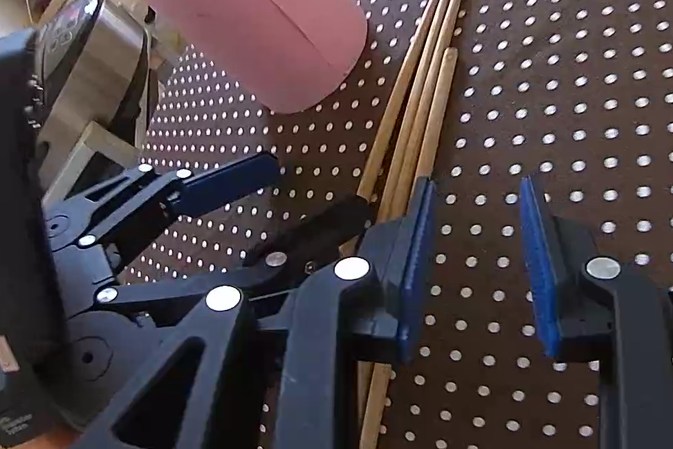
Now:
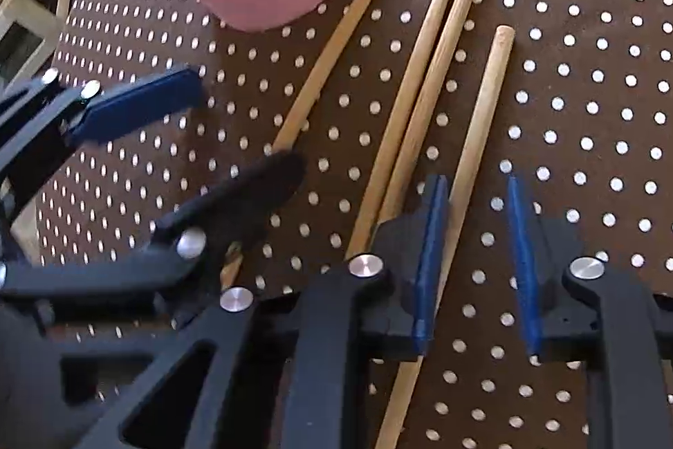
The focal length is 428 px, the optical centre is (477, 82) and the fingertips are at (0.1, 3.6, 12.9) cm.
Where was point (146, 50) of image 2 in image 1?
[216, 143]
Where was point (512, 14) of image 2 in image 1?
[480, 56]
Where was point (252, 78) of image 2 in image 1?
[296, 146]
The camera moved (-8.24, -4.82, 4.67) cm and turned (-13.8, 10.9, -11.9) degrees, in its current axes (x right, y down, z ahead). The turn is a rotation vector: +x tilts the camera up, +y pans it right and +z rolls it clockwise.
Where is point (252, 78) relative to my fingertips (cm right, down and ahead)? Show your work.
Same point in image 1: (296, 146)
Lens distortion: too large to triangulate
Depth by eye ≈ 14.1 cm
Right of the camera ≈ -8.2 cm
Down from the camera ≈ -0.2 cm
From the fingertips = (right, down, depth) − fingertips = (-8.2, -0.2, 14.1) − (0.1, 3.6, 12.9) = (-8.3, -3.8, 1.2) cm
Between the fingers? no
